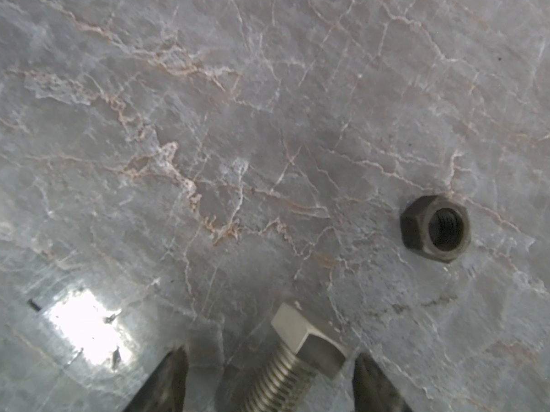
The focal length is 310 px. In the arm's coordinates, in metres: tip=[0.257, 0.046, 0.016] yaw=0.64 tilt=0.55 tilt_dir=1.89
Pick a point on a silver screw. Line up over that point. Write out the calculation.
Silver screw: at (276, 395)
Where the gripper would land: (265, 364)
Gap right in the image ≈ 0.003 m
Gap up in the image ≈ -0.007 m
Image right, in the arm's axes = (cos(yaw), sin(yaw)) = (cos(0.64), sin(0.64)) = (0.802, 0.597)
Image up, in the arm's axes = (-sin(yaw), cos(yaw)) = (-0.597, 0.802)
Move = gap right * image right + gap up * image up = 0.003 * (0.802, 0.597) + (-0.007) * (-0.597, 0.802) = (0.007, -0.004) m
New position = tip + move = (0.257, 0.046) + (0.007, -0.004) = (0.264, 0.042) m
Distance to move = sqrt(0.007^2 + (-0.004)^2) = 0.008 m
Lined up already (within 0.02 m)? 0.008 < 0.02, so yes
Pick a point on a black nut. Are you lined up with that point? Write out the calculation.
Black nut: at (434, 228)
Where the gripper would land: (265, 364)
Gap right in the image ≈ 0.066 m
Gap up in the image ≈ 0.039 m
Image right, in the arm's axes = (cos(yaw), sin(yaw)) = (cos(0.64), sin(0.64)) = (0.802, 0.597)
Image up, in the arm's axes = (-sin(yaw), cos(yaw)) = (-0.597, 0.802)
Move = gap right * image right + gap up * image up = 0.066 * (0.802, 0.597) + 0.039 * (-0.597, 0.802) = (0.030, 0.071) m
New position = tip + move = (0.257, 0.046) + (0.030, 0.071) = (0.287, 0.117) m
Distance to move = sqrt(0.030^2 + 0.071^2) = 0.077 m
Lined up (within 0.02 m)? 0.077 >= 0.02, so no
